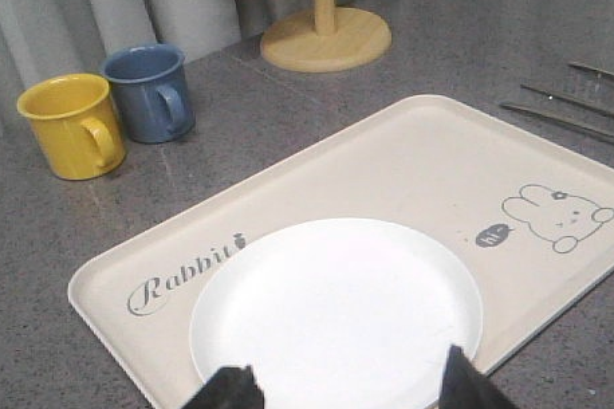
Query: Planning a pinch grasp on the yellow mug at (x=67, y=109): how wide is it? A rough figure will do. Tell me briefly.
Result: 65 millimeters or so.
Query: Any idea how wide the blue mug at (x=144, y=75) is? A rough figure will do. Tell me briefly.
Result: 65 millimeters
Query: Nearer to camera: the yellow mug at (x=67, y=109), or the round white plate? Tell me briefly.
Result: The round white plate is nearer the lens.
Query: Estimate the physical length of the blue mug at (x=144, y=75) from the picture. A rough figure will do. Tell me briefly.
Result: Around 92 millimeters long.
